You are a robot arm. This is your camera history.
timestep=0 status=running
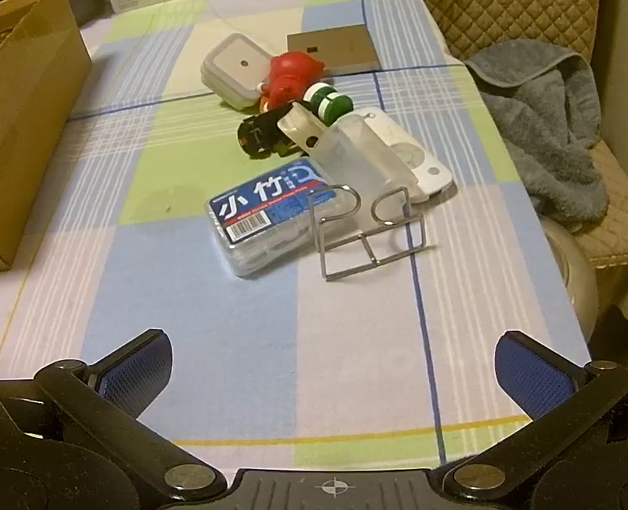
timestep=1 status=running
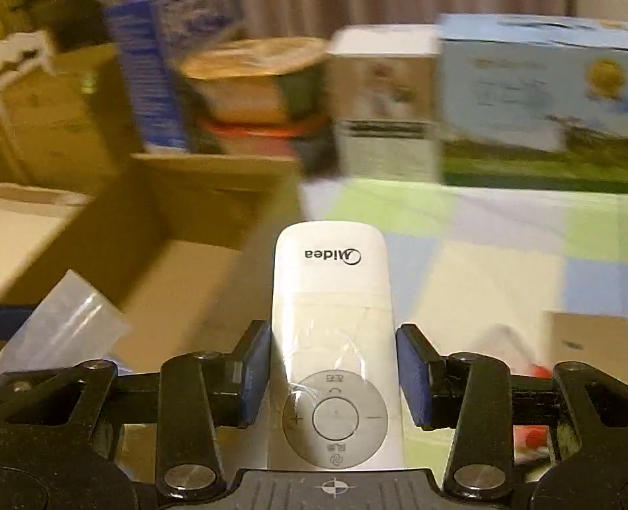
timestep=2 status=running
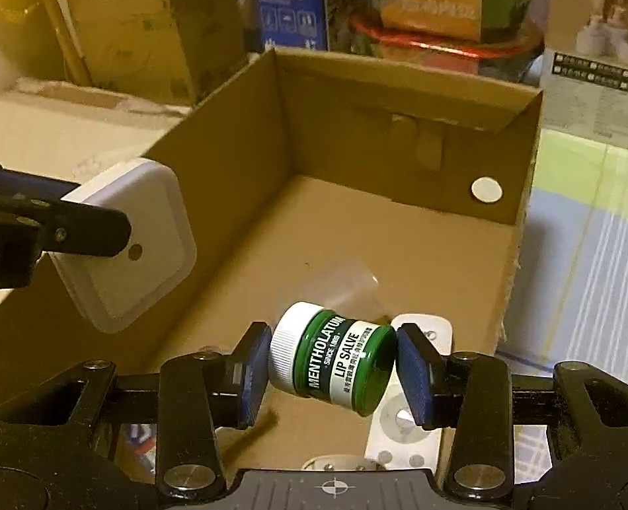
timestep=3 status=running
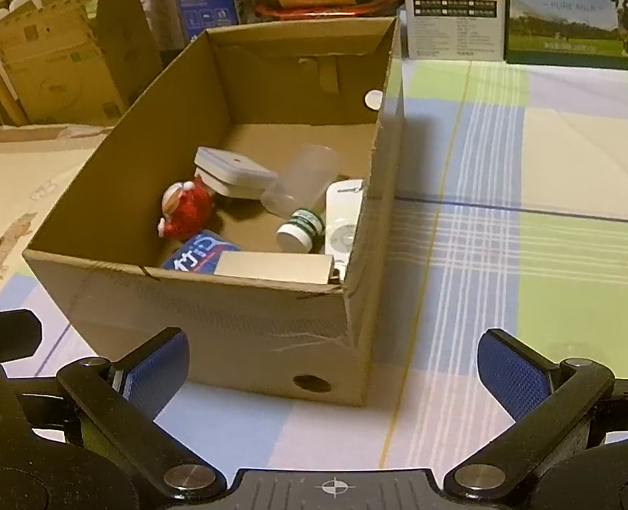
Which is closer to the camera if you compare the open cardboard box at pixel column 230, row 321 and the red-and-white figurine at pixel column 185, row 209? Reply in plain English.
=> The open cardboard box, I think.
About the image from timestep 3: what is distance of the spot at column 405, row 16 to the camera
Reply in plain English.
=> Somewhere near 61.1 centimetres.
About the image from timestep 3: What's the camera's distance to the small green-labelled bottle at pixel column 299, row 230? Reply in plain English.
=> It's 40.3 centimetres away.
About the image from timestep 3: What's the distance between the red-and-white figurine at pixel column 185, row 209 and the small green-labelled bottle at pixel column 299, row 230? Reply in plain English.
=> Straight line: 9.9 centimetres.
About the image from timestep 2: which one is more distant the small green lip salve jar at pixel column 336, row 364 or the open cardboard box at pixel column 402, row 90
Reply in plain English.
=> It would be the open cardboard box.
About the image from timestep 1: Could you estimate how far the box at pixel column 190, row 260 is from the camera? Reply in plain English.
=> It's 59.4 centimetres away.
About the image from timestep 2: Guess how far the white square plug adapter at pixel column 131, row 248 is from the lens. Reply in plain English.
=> Estimated at 20.1 centimetres.
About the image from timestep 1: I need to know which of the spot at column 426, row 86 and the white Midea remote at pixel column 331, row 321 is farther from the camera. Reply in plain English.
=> The spot at column 426, row 86 is further away.
